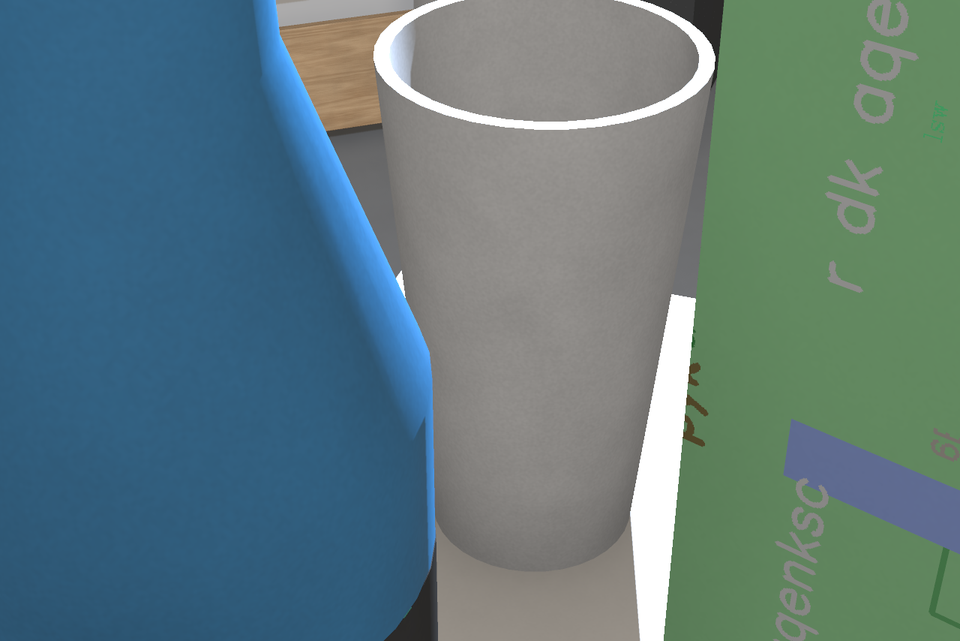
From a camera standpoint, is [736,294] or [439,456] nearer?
[736,294]

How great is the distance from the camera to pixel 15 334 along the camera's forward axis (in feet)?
0.46

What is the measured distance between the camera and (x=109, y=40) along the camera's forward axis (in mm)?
132

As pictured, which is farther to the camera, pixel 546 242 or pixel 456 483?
pixel 456 483

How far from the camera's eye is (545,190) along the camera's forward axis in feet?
0.92

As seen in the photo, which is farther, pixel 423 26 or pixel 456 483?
pixel 456 483

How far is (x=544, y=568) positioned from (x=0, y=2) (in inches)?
9.24

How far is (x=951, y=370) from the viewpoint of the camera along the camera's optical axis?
0.14 m

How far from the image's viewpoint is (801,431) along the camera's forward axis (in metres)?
0.16

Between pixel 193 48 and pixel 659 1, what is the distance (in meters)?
1.66

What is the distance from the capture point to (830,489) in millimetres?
161

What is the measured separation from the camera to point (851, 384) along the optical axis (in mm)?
153

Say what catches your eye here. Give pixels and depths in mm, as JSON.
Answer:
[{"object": "cup", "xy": [540, 251], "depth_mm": 289}]

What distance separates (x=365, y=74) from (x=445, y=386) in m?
1.51

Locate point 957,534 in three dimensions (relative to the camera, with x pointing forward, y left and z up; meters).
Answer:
(0.153, -0.047, -0.021)

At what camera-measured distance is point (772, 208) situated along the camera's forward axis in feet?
0.49

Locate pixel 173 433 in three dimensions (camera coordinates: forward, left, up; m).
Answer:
(0.143, 0.028, -0.010)
